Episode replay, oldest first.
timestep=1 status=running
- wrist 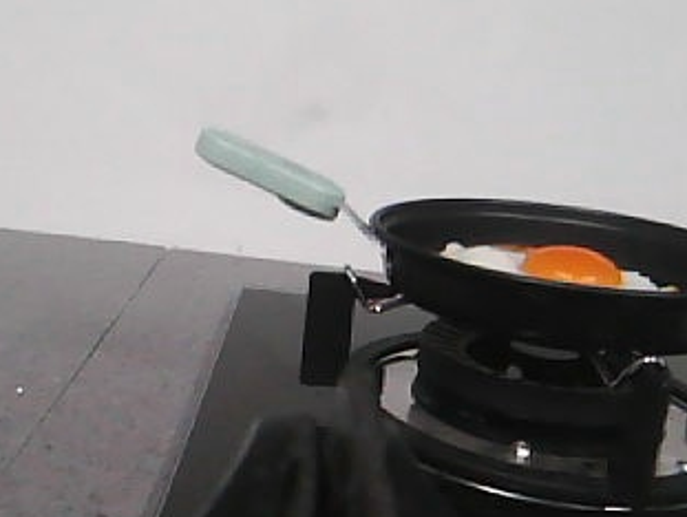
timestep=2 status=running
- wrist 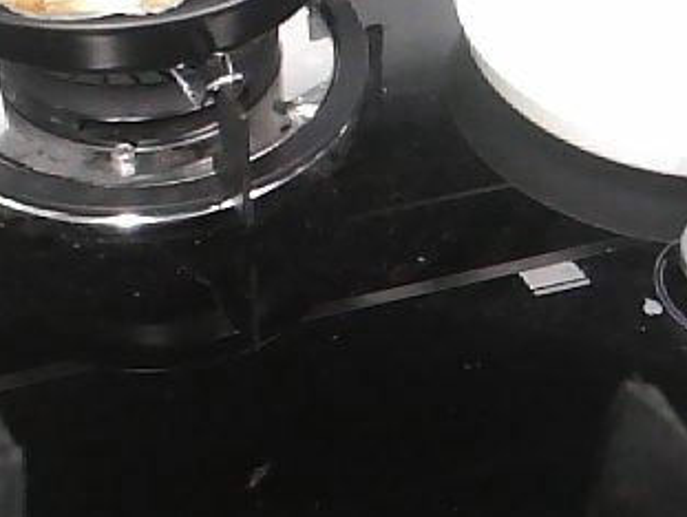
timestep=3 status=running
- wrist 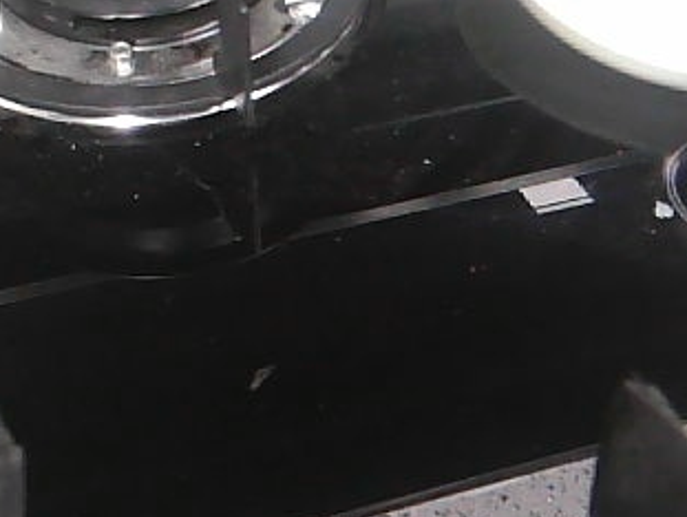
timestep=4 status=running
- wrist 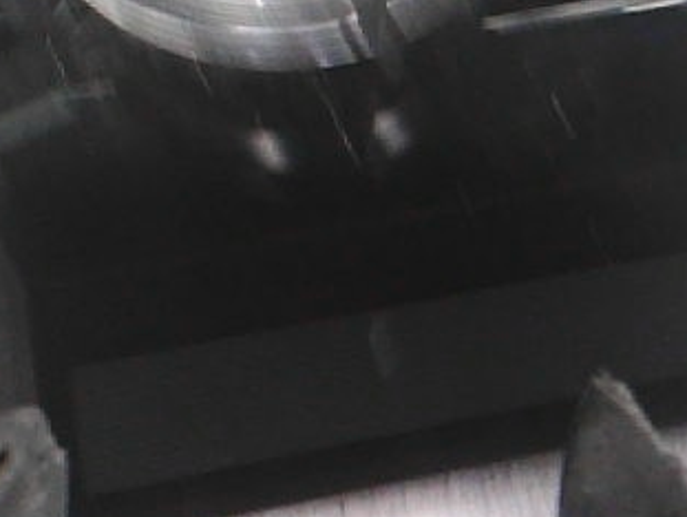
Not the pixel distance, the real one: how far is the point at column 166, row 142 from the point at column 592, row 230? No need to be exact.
5 inches.
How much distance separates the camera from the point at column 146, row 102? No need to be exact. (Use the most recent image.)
14 inches.
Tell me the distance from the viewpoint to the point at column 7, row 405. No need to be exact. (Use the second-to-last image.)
12 inches.
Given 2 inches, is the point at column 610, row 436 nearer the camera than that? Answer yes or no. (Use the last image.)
No.
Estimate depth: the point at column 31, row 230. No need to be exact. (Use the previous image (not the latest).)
13 inches.
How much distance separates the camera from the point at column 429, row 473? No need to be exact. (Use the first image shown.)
16 inches.
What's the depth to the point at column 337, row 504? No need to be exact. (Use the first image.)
4 inches.
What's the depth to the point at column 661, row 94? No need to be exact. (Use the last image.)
14 inches.
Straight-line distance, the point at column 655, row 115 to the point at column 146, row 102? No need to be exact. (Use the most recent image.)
6 inches.
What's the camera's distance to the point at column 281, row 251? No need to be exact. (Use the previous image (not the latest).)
13 inches.
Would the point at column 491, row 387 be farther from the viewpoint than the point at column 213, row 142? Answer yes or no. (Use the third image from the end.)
No.
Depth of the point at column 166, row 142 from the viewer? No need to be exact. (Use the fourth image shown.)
13 inches.
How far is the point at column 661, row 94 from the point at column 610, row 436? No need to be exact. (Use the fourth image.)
10 inches.
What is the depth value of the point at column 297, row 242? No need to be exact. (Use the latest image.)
13 inches.
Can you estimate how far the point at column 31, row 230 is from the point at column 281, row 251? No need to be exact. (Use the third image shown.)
3 inches.
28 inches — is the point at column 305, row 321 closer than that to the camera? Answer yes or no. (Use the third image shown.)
Yes.
